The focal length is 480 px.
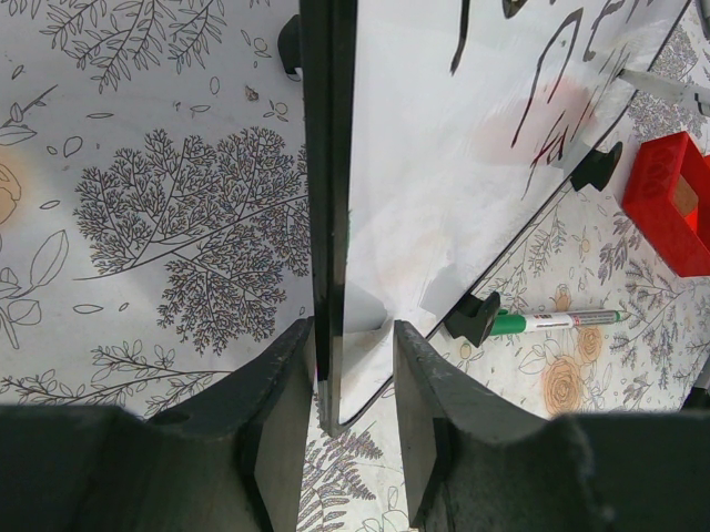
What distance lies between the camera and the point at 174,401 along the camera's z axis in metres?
0.177

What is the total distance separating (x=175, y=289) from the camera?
0.180 m

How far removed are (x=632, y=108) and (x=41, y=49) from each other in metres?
0.387

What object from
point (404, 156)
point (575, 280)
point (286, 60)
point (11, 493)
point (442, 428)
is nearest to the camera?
point (11, 493)

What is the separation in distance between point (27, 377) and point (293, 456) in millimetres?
109

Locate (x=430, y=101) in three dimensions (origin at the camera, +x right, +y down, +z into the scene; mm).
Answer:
(14, -30, 87)

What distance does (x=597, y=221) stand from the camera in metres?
0.332

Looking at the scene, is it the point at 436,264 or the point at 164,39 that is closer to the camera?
the point at 436,264

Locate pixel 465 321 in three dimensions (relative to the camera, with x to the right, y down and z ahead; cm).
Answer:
(5.3, 2.7, 22.9)

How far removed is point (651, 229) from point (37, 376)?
0.388 metres

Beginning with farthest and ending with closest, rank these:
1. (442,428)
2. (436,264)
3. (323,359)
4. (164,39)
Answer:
(164,39) > (436,264) > (323,359) > (442,428)

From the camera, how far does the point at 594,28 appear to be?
0.138 metres

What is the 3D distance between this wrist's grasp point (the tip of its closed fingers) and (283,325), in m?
0.061

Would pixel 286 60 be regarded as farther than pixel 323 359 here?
Yes

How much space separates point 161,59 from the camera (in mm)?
185

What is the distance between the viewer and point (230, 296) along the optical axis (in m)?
0.191

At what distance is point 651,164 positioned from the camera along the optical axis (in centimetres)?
35.0

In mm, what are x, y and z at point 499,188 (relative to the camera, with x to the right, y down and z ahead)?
(49, -26, 161)

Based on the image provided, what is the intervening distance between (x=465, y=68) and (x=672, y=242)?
34.3 cm

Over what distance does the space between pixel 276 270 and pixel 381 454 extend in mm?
99

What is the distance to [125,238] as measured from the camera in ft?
0.566

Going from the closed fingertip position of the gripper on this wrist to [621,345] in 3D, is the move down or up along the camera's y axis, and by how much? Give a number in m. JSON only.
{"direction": "down", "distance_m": 0.036}

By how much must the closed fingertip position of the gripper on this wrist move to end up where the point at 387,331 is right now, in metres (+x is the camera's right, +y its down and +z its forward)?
(0.011, 0.001, 0.005)

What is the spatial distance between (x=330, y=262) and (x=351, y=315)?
2.9 cm

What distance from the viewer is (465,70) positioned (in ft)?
0.293

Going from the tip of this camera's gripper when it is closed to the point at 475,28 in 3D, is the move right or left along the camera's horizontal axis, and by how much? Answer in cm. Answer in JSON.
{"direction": "right", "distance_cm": 2.2}

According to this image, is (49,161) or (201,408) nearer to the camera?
(201,408)
